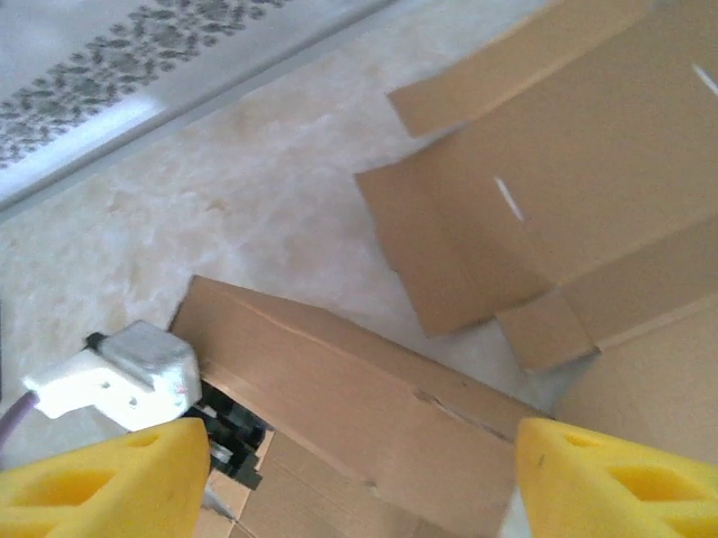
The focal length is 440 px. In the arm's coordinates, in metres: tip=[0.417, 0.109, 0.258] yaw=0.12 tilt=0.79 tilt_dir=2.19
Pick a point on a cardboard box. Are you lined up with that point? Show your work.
Cardboard box: pixel (422, 436)
Where the gripper would land if lowered straight down: (479, 402)
Gap right in the picture ≈ -0.020 m
Gap up in the picture ≈ -0.013 m
Picture right, in the arm's axes = (cos(yaw), sin(yaw)) = (cos(0.12), sin(0.12)) = (0.993, 0.120)
Picture up, in the arm's axes = (-sin(yaw), cos(yaw)) = (-0.120, 0.993)
Move = gap right × picture right + gap up × picture up = -0.020 × (0.993, 0.120) + (-0.013) × (-0.120, 0.993) = (-0.018, -0.015) m
Target = tip + move = (0.417, 0.109) + (-0.018, -0.015) = (0.399, 0.094) m
Distance to move = √((-0.018)² + (-0.015)²) = 0.023 m
Lined up (within 0.02 m)? 0.023 ≥ 0.02, so no
